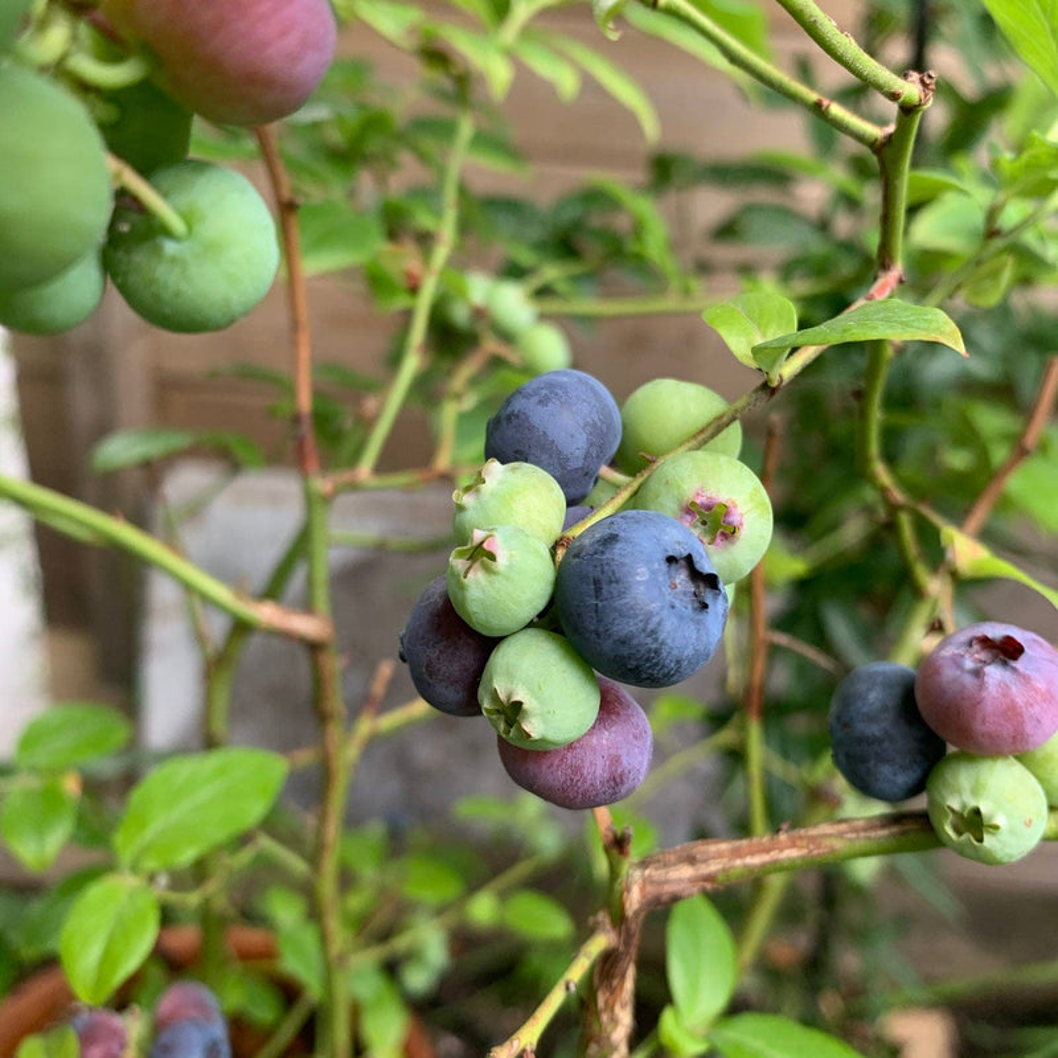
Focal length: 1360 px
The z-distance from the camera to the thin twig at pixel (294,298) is 18.5 cm.
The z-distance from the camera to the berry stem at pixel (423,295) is 20.8 cm.
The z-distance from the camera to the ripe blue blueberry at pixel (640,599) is 10.6 cm.
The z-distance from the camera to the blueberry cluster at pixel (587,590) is 10.7 cm.
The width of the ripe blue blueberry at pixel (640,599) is 1.4 cm.
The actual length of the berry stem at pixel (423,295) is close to 5.9 cm.
